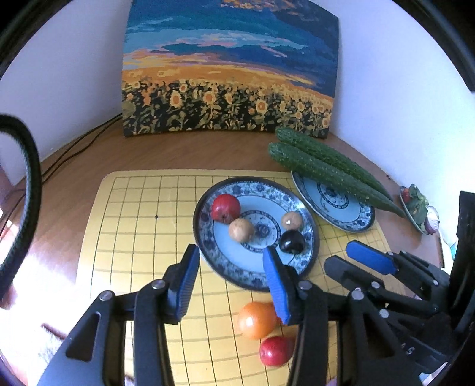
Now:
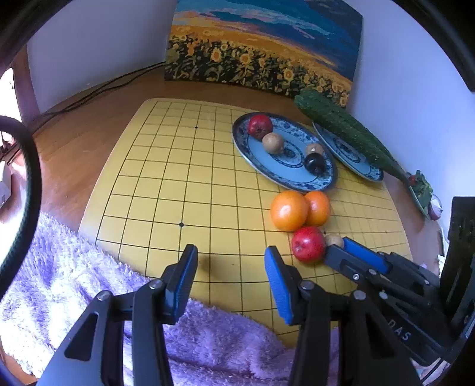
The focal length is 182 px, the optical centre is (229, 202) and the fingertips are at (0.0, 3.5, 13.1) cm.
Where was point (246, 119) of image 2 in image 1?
[210, 197]
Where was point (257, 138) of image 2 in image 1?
[223, 223]
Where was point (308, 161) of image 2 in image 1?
[284, 243]
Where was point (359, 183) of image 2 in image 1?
[347, 235]
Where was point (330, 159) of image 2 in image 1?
[311, 223]
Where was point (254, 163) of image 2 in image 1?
[219, 264]
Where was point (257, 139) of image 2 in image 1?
[224, 224]
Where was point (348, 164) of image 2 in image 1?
[333, 221]
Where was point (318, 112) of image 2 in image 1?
[296, 163]
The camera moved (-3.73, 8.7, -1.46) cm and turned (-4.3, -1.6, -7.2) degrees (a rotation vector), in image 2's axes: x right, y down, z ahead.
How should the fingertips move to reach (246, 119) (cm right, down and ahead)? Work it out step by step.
In image 1: (210, 197)
Lens distortion: too large to triangulate
Depth: about 22.9 cm
Right of the camera: about 2.4 cm
Down from the camera: about -11.3 cm
From the fingertips = (right, down, depth) - fingertips = (2.4, -11.3, 22.9) - (0.0, 3.5, 13.1) = (2.4, -14.8, 9.8) cm
Between the fingers? no
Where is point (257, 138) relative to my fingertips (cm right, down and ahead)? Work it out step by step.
In image 1: (223, 223)
Lens distortion: small
With the camera's turn undone = (223, 223) rotated by (4.3, 1.6, 7.2) degrees = (226, 209)
Shift in y = 209 - 138 = 71 px
Pixels from centre = 209 - 202 = 7 px
Depth = (focal length * move down - pixels from centre * move ahead) / shift = (182 * 8.7 - 7 * (-1.46)) / 71 = (1583.4 - (-10.22)) / 71 = 1593.62 / 71 = 22.4 cm
Right of the camera: about 3.6 cm
Down from the camera: about -8.3 cm
From the fingertips = (right, down, depth) - fingertips = (3.6, -8.3, 22.4) - (0.0, 3.5, 13.1) = (3.6, -11.8, 9.3) cm
Between the fingers? no
